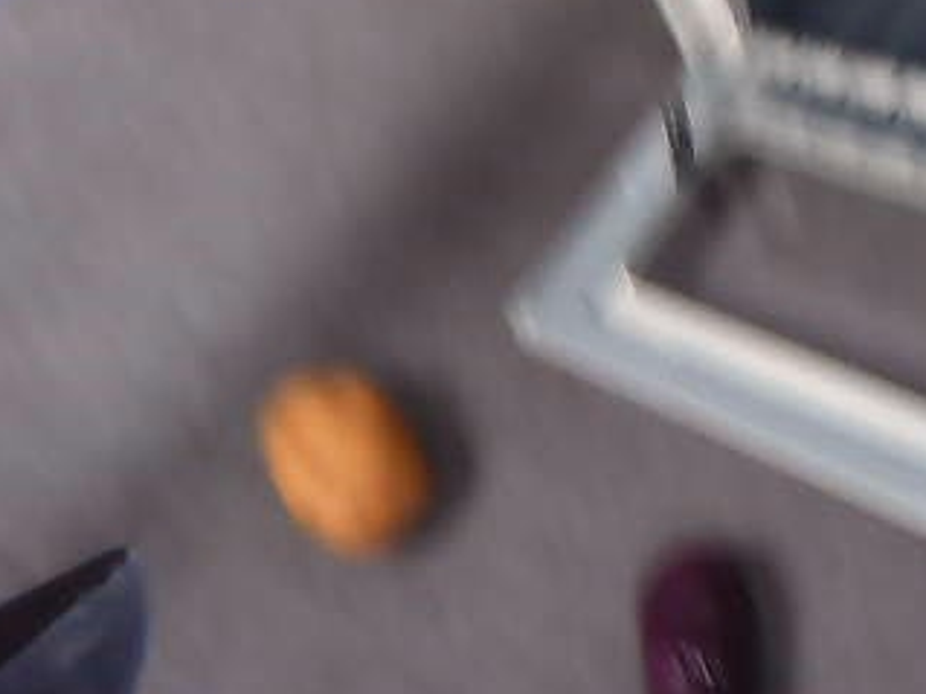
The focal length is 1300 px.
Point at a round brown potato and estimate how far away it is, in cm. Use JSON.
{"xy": [346, 463], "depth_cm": 54.3}
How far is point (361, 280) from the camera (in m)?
0.654
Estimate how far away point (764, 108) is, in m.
0.588
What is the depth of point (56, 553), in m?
0.635
